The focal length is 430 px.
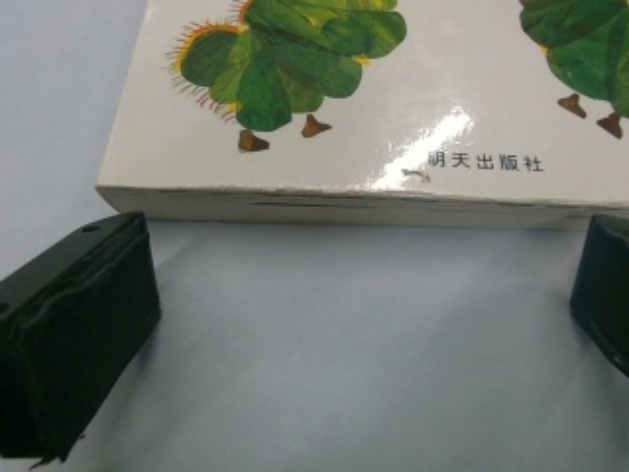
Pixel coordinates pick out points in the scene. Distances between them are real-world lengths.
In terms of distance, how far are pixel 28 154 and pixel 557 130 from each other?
0.433 ft

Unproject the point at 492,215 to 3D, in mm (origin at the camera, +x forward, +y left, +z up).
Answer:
(95, -41, 5)

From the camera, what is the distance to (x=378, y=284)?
9.7 cm

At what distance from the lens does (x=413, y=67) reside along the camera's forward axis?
0.336 feet

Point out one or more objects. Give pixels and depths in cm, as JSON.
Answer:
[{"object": "book", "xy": [433, 99], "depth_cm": 9.9}]

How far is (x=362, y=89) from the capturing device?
0.329 ft

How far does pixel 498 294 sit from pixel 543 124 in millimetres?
41

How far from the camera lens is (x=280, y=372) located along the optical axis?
0.09 metres

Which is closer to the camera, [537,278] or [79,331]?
[79,331]

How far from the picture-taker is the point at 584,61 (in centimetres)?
10.3

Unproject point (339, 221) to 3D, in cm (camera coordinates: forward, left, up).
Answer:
(10.1, -0.6, 0.3)

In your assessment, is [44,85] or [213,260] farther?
[44,85]

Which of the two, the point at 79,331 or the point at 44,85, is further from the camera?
the point at 44,85

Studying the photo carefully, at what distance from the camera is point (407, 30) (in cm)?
10.7

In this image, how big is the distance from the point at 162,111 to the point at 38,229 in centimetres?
4.2

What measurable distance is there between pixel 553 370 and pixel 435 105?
6.4 cm

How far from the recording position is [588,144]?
0.309 ft

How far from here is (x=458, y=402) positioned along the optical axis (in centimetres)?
8.6
